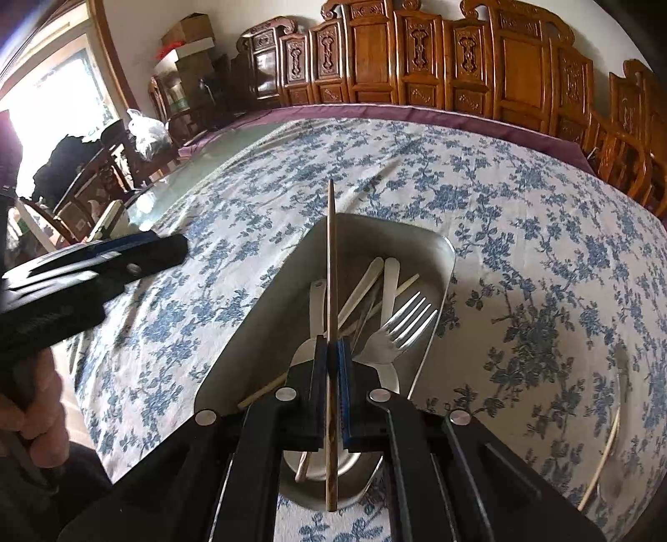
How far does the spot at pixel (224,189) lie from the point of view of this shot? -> around 419 millimeters
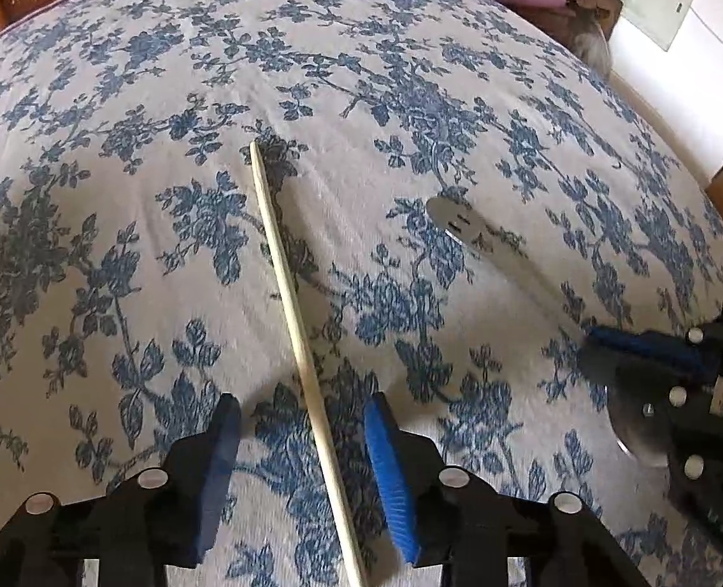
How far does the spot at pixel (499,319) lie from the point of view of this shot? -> around 149 millimeters
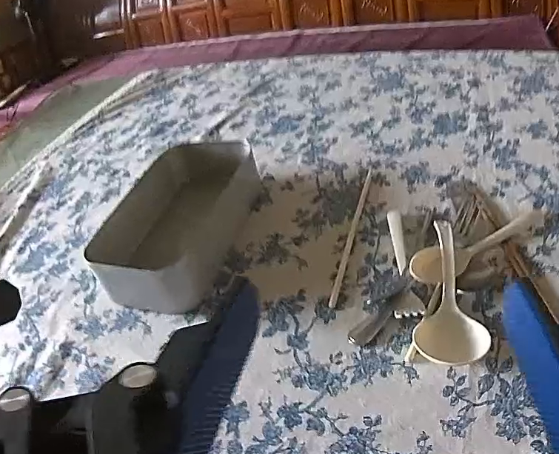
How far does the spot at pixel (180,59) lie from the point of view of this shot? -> around 1424 millimeters
